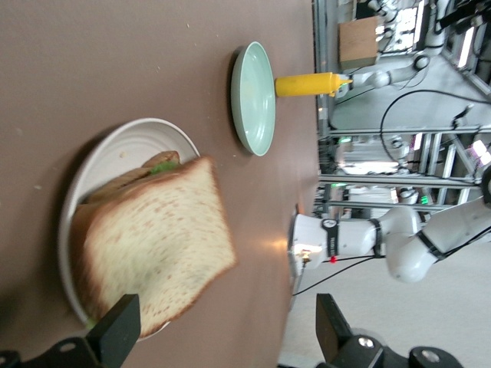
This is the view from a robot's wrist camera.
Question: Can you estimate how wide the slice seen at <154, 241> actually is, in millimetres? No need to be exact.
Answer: about 139 millimetres

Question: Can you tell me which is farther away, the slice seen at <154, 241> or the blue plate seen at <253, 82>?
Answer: the blue plate

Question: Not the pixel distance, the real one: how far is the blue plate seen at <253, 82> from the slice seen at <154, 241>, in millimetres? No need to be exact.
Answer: about 419 millimetres

